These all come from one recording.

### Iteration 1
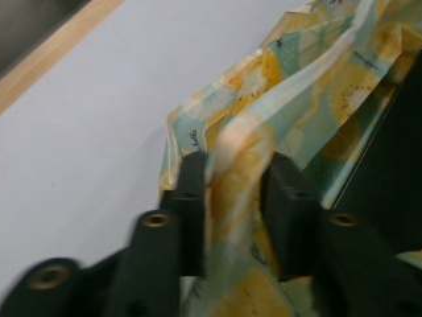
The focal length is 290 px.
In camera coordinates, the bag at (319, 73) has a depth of 14 cm.
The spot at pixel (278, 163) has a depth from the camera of 10 cm.
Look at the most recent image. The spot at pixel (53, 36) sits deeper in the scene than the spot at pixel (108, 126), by 11 cm.

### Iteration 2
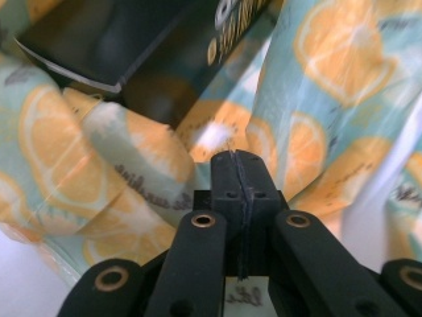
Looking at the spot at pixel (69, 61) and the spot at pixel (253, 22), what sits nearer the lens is the spot at pixel (69, 61).

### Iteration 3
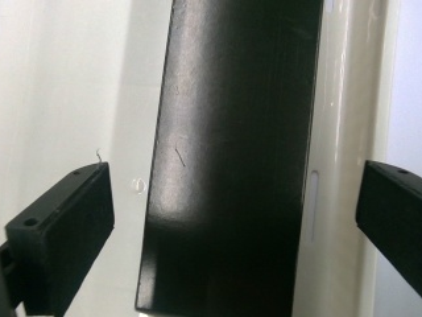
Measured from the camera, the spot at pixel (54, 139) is 15 cm away.
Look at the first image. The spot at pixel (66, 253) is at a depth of 21 cm.
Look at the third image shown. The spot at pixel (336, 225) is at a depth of 14 cm.
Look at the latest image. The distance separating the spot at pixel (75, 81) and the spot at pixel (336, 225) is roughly 15 cm.
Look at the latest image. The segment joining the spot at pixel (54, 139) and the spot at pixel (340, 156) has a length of 15 cm.
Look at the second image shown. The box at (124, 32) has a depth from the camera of 10 cm.
